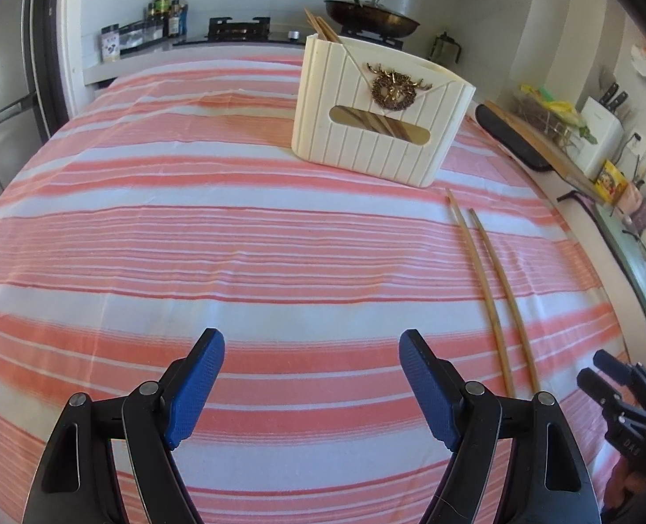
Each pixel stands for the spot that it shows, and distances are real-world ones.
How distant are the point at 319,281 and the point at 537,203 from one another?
1.252 feet

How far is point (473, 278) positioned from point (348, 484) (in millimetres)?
179

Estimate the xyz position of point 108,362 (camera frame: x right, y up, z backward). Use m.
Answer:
(-0.119, -0.057, -0.109)

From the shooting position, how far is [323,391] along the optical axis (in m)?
0.130

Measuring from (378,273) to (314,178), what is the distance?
11.0 centimetres

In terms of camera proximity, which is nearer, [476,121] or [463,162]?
[463,162]

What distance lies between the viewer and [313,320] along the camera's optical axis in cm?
15.5

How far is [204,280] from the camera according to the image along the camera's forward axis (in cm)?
15.7

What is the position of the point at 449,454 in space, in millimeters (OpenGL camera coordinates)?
(74, -109, -114)

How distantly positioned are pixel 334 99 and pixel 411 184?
0.118 metres

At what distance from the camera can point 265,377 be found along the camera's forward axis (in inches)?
5.09

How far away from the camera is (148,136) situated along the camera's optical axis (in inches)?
9.68

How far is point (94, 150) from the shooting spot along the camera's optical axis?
21.8cm

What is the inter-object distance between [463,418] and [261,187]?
0.212 meters

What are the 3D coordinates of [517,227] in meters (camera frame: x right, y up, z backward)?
(0.242, 0.042, -0.272)

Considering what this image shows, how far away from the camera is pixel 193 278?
155 mm

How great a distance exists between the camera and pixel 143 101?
12.50 inches

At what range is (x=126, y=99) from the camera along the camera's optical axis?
327 mm

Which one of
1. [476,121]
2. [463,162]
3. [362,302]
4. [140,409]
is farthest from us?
[476,121]

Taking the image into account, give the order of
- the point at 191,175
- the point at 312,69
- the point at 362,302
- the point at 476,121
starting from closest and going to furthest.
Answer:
the point at 362,302 < the point at 312,69 < the point at 191,175 < the point at 476,121

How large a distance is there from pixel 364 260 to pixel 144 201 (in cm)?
18.2

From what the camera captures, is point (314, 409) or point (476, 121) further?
point (476, 121)

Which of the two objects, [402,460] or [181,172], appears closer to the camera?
[402,460]
